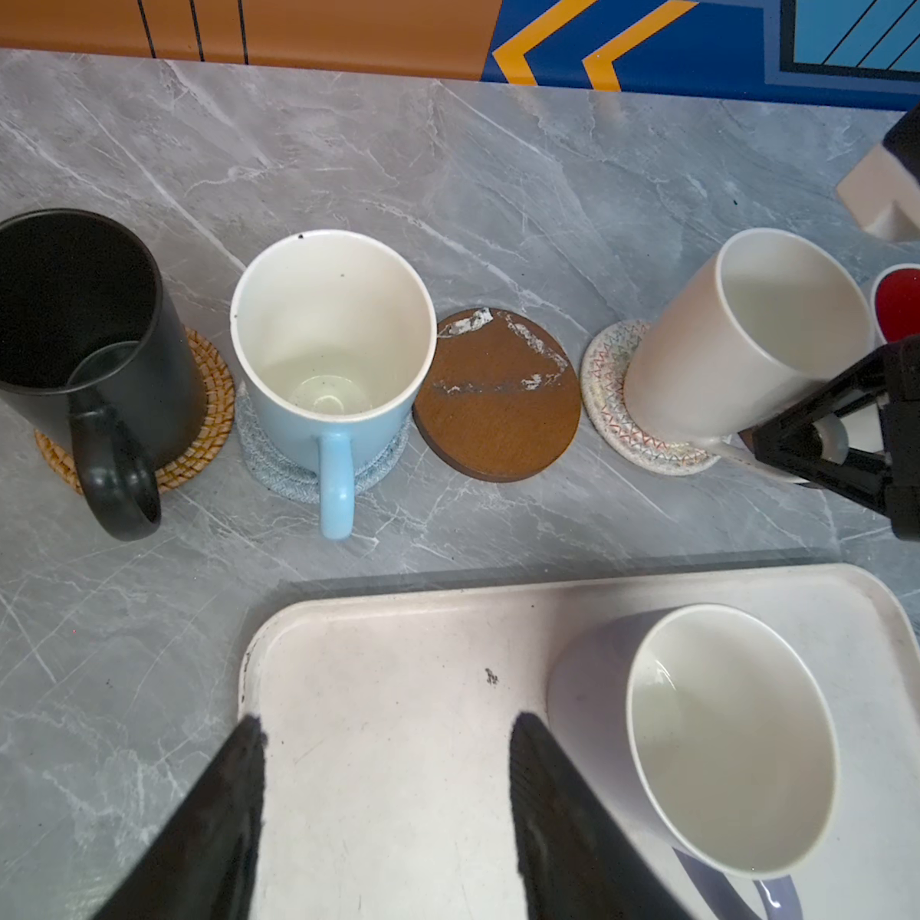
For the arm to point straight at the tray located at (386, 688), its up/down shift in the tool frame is 13.2 centimeters down.
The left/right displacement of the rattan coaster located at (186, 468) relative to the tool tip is 11.0 centimeters to the left.
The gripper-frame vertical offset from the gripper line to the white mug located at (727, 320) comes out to 3.2 centimeters up.
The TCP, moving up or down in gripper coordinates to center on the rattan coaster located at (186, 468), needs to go 4.9 centimeters down.
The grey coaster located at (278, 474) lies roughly 20.9 centimeters from the fingertips.
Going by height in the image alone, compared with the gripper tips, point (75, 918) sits lower.
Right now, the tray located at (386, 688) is 18.1 centimeters from the gripper tips.
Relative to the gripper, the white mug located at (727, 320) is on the right.
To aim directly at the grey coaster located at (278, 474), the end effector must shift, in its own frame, down.
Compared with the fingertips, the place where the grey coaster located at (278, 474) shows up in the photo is higher.
